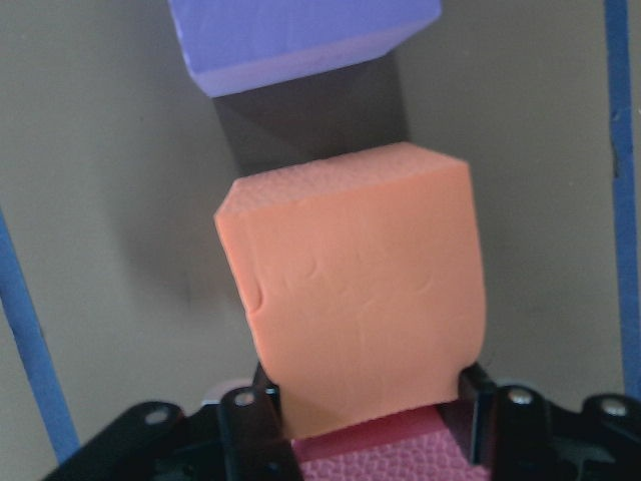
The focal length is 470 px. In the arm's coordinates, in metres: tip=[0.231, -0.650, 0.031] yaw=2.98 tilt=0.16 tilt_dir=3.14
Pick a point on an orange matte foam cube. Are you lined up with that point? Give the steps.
Orange matte foam cube: pixel (353, 250)
Going straight down, the gripper lands at: (362, 352)
Gap right in the image ≈ -0.010 m
Gap up in the image ≈ 0.044 m
Image right, in the arm's axes = (cos(yaw), sin(yaw)) = (cos(2.98), sin(2.98)) = (-0.987, 0.161)
Image up, in the arm's axes = (-sin(yaw), cos(yaw)) = (-0.161, -0.987)
Move = gap right * image right + gap up * image up = -0.010 * (-0.987, 0.161) + 0.044 * (-0.161, -0.987) = (0.003, -0.045) m
Target = tip + move = (0.231, -0.650) + (0.003, -0.045) = (0.234, -0.695) m
Distance to move = sqrt(0.003^2 + (-0.045)^2) = 0.045 m
Lined up (within 0.02 m)? 0.045 >= 0.02, so no
